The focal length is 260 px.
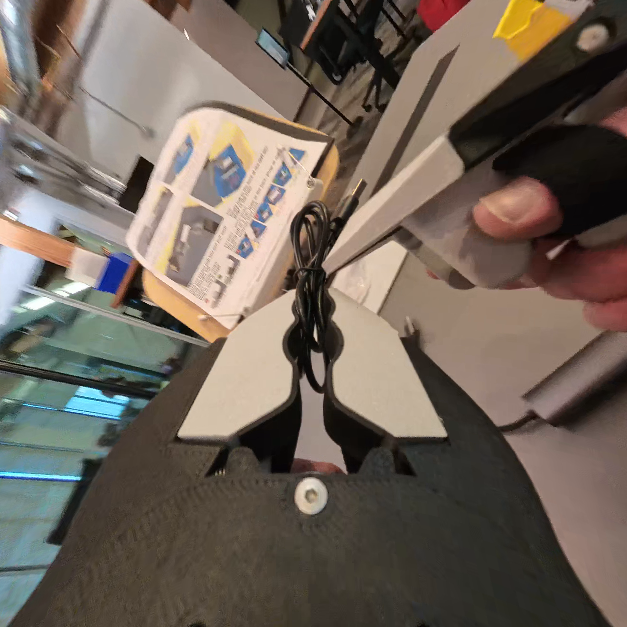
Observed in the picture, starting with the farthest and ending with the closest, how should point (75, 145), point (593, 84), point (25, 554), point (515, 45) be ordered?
point (25, 554) > point (75, 145) > point (515, 45) > point (593, 84)

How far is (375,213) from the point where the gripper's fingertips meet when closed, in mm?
54

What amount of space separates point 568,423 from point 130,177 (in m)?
1.98

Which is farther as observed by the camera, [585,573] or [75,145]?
[75,145]

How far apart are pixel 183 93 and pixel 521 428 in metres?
5.13

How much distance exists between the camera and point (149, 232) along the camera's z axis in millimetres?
462

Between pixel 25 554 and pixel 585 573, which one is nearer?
pixel 585 573

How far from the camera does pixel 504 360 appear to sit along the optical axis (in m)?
0.24

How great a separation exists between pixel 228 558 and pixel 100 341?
18.393 feet

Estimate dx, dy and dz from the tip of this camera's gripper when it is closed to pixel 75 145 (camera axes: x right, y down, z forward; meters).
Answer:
(-3.103, -2.185, 3.288)

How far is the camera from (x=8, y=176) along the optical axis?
7.492 ft

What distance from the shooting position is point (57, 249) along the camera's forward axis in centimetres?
213.5

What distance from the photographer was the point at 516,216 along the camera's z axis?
3.49 inches

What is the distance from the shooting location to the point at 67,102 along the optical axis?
3291mm

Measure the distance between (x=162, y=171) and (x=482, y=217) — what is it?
0.57 m

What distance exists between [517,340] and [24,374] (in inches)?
80.81

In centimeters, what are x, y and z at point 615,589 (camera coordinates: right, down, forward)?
(17.4, 15.9, 15.2)

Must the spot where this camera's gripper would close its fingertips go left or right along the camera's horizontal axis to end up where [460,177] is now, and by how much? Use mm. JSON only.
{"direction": "right", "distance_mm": 54}

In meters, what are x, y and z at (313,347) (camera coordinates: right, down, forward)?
(0.000, 0.016, 0.125)

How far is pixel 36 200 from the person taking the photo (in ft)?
9.72

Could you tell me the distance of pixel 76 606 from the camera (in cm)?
3.8

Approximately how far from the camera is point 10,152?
2.20m

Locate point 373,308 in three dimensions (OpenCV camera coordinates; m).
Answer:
(0.094, -0.007, 0.416)

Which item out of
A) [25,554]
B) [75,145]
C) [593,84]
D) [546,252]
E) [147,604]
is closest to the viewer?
[147,604]

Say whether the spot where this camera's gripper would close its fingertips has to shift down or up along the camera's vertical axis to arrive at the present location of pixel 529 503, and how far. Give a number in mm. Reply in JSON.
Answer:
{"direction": "down", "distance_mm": 47}

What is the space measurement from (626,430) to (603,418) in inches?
0.43
